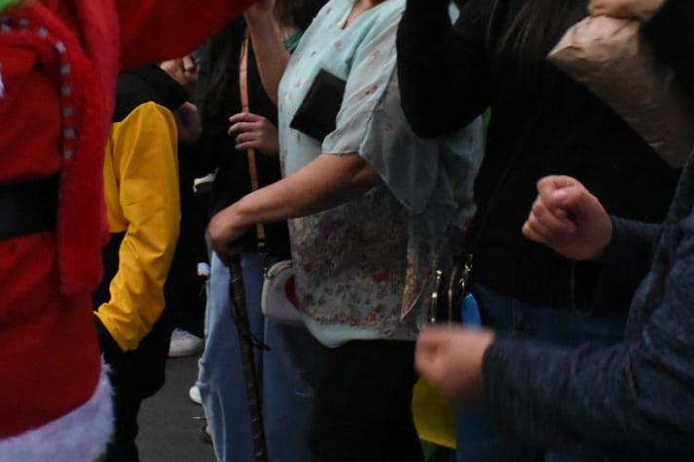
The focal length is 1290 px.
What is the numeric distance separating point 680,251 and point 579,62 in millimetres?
623

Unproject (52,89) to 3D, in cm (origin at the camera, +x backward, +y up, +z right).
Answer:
(-202, 22, -46)

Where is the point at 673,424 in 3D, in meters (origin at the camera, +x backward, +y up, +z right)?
(-1.39, -0.20, 0.35)

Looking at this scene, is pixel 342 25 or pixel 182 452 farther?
pixel 182 452

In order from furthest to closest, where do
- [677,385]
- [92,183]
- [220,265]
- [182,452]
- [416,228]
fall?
1. [182,452]
2. [220,265]
3. [416,228]
4. [92,183]
5. [677,385]

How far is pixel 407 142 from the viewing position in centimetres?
274

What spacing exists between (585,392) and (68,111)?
3.22ft

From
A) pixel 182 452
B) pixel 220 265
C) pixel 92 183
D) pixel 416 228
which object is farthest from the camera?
pixel 182 452

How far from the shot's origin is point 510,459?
2651 mm

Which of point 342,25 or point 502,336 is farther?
point 342,25

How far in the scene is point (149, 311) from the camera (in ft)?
9.89

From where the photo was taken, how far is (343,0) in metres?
3.12

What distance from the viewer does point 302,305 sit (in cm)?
302

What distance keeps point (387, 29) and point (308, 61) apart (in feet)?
0.86

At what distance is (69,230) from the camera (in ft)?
6.70

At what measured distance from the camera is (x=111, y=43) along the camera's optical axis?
2141 millimetres

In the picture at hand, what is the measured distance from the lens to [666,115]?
2.13 m

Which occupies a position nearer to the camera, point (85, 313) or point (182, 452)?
point (85, 313)

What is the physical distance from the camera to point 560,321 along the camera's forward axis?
2495 millimetres

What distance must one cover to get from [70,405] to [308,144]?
108 centimetres

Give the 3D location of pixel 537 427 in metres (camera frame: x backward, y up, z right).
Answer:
(-1.47, -0.22, 0.21)

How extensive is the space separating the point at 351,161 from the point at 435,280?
317mm

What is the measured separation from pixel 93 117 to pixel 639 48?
2.83 feet
